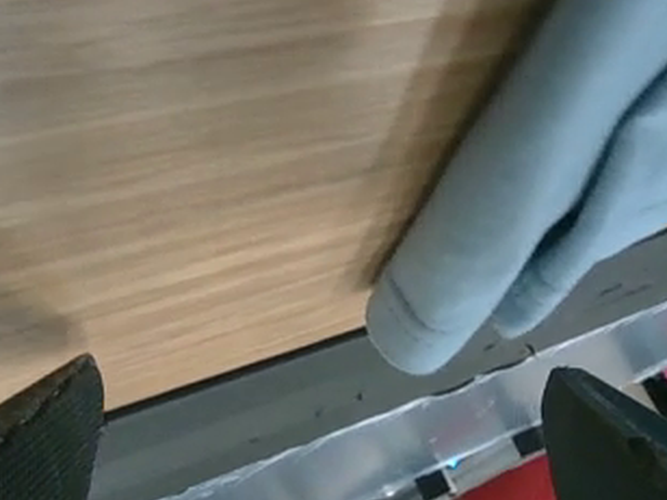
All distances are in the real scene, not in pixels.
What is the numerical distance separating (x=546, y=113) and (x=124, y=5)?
0.069 meters

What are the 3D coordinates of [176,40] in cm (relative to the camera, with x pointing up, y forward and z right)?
(2.2, 8.9, -1.6)

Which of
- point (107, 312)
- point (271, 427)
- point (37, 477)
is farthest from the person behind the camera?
point (271, 427)

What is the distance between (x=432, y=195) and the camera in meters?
0.157

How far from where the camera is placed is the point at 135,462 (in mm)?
242

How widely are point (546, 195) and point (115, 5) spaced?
0.282 ft

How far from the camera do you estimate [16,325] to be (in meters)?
0.134

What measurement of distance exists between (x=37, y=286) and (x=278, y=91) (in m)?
0.048

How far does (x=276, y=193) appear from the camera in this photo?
5.19 inches

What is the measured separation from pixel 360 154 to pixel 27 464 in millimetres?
65

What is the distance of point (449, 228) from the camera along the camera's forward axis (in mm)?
154

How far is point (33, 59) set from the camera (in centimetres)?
8.2

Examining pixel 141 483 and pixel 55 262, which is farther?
pixel 141 483

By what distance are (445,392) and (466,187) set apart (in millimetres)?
219

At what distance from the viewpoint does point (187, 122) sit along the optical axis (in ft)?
0.340

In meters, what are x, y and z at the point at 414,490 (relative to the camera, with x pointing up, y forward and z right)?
(-0.223, 0.783, 0.075)

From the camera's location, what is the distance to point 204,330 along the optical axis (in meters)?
0.176

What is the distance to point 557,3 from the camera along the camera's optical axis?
0.376ft

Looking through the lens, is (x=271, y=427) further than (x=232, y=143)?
Yes

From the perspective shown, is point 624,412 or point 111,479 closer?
point 624,412

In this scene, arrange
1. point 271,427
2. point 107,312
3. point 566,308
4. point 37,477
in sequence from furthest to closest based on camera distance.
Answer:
point 566,308 → point 271,427 → point 107,312 → point 37,477

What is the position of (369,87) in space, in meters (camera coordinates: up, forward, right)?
(0.022, 0.115, 0.005)

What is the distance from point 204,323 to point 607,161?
84mm
